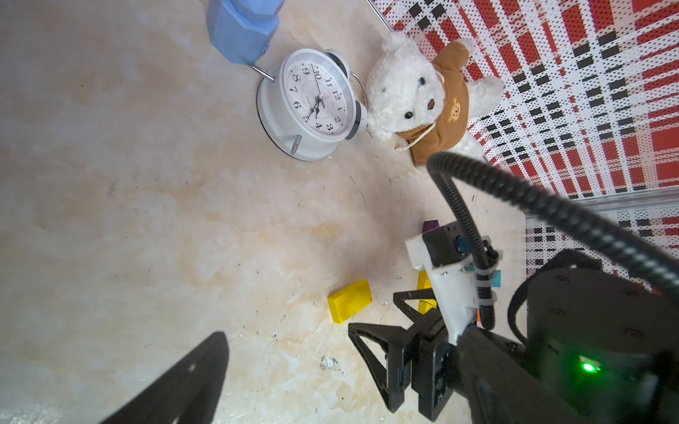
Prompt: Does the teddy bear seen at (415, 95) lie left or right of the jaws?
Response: Right.

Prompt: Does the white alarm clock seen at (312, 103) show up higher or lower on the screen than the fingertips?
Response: Higher.

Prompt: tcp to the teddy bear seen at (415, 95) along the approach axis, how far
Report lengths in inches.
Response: 12.2 in.

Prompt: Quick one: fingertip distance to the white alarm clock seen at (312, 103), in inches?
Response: 9.7 in.

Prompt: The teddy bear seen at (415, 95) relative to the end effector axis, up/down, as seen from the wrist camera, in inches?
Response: 2.8 in up.

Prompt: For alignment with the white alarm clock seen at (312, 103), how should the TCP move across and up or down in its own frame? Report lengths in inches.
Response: 1.4 in left / 2.6 in up.

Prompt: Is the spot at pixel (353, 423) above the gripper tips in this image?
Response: No.

